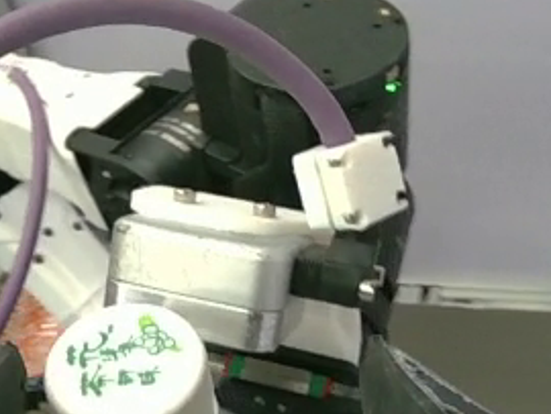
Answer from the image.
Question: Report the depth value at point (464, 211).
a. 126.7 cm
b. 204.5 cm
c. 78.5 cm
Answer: c

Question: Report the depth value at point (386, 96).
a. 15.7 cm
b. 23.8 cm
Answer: b

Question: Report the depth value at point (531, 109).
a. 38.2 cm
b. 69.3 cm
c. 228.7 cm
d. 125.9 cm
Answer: b

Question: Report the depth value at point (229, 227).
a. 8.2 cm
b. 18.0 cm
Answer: b

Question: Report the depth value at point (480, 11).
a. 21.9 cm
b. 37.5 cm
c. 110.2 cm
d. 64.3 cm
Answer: d

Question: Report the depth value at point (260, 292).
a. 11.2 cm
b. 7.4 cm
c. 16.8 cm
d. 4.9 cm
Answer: c

